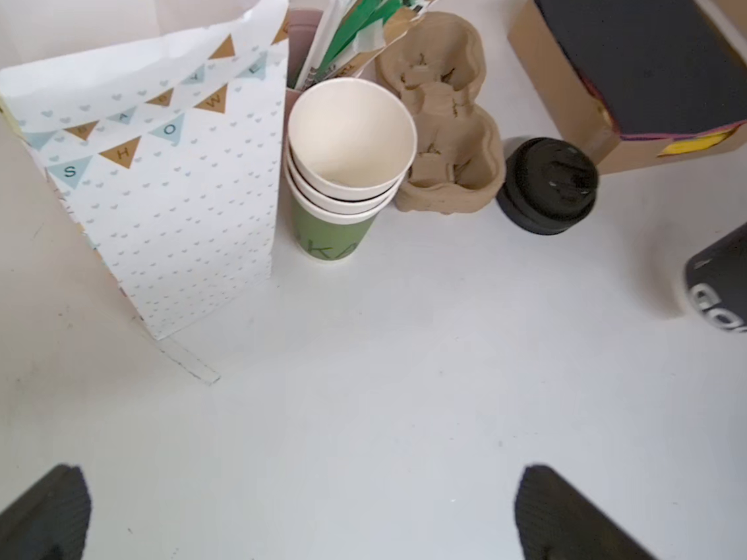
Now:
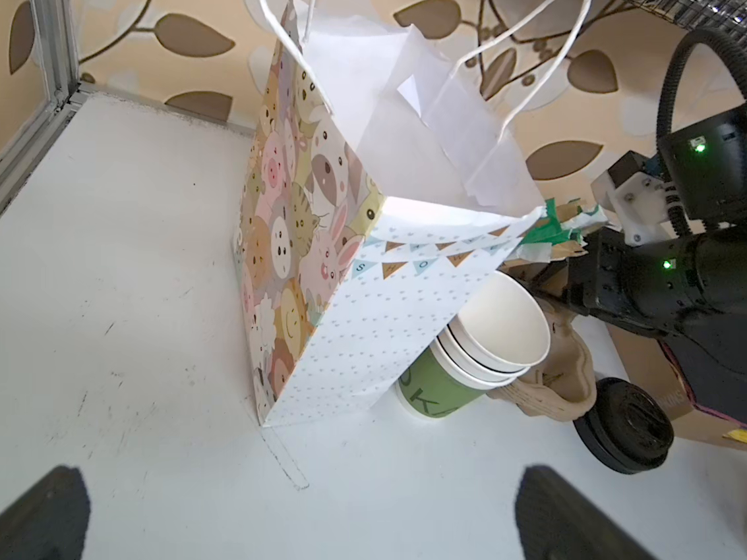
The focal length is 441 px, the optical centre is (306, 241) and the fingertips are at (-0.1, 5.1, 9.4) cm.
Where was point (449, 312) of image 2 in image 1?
[270, 162]
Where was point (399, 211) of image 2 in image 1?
[33, 86]
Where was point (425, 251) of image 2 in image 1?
[147, 115]
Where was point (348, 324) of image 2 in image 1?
[140, 228]
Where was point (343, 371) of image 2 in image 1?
[190, 268]
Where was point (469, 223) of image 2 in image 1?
[161, 58]
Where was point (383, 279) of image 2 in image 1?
[127, 168]
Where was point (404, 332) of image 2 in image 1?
[231, 203]
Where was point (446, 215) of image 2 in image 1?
[111, 62]
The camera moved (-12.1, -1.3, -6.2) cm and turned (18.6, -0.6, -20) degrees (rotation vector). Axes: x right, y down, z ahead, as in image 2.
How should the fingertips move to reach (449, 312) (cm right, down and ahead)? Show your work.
In image 1: (270, 162)
Lens distortion: small
With the camera's turn undone = (270, 162) rotated by (-18.6, 0.6, 20) degrees = (279, 297)
Parallax in x = 279 - 449 = -170 px
Pixels from centre = 279 - 306 = -27 px
Depth = (focal length × move right - pixels from centre × move ahead) / parallax = (441 × (-12.1) - (-27) × (-6.2)) / (-170) = (-5336.1 - 167.4) / (-170) = -5503.5 / (-170) = 32.4 cm
Right of the camera ≈ 10.6 cm
Down from the camera ≈ 4.9 cm
From the fingertips = (right, down, depth) - fingertips = (10.6, 4.9, 32.4) - (-0.1, 5.1, 9.4) = (10.7, -0.2, 23.0) cm
Would the fingertips close on that exact spot? no
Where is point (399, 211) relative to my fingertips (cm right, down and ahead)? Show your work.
In image 1: (33, 86)
Lens distortion: small
With the camera's turn undone = (33, 86) rotated by (-18.6, 0.6, 20) degrees = (102, 159)
Parallax in x = 102 - 399 = -297 px
Pixels from centre = 102 - 306 = -204 px
Depth = (focal length × move right - pixels from centre × move ahead) / parallax = (441 × (-12.1) - (-204) × (-6.2)) / (-297) = (-5336.1 - 1264.8) / (-297) = -6600.9 / (-297) = 22.2 cm
Right of the camera = (x - centre x) × depth / focal length = (399 - 306) × 22.2 / 441 = 4.7 cm
Down from the camera = (y - centre y) × depth / focal length = (211 - 241) × 22.2 / 441 = -1.5 cm
From the fingertips = (right, down, depth) - fingertips = (4.7, -1.5, 22.2) - (-0.1, 5.1, 9.4) = (4.8, -6.6, 12.8) cm
Would the fingertips close on that exact spot? no
